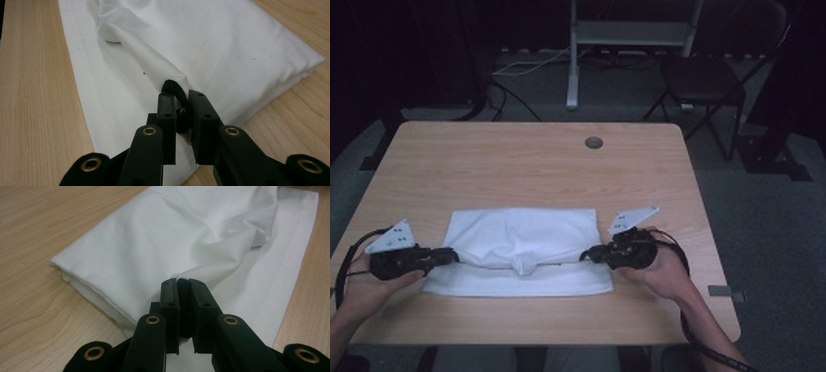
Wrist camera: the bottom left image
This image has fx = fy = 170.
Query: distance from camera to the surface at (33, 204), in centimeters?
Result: 24.3 centimeters
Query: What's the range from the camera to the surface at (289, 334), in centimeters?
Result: 13.4 centimeters
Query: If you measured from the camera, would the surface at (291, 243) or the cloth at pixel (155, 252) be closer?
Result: The cloth at pixel (155, 252)
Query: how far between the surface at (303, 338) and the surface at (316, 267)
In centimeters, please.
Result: 9.2 centimeters
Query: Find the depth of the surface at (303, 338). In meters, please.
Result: 0.132 meters
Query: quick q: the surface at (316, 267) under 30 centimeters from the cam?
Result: Yes
